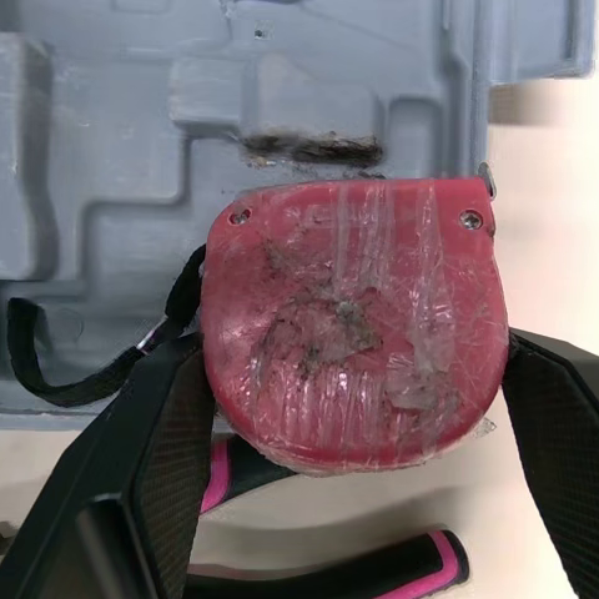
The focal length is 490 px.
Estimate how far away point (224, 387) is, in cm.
8.4
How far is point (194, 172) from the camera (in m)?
0.118
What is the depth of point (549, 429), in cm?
8.1
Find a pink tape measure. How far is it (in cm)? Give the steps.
Location: (352, 325)
Endpoints: (204, 337), (506, 313)
Size in pixels = √((506 - 204)² + (337 - 313)²) = 303 px
Actual size ≈ 5.4 cm
Distance = focal length · actual size / size in pixels = 490 · 5.4 / 303 = 8.7 cm
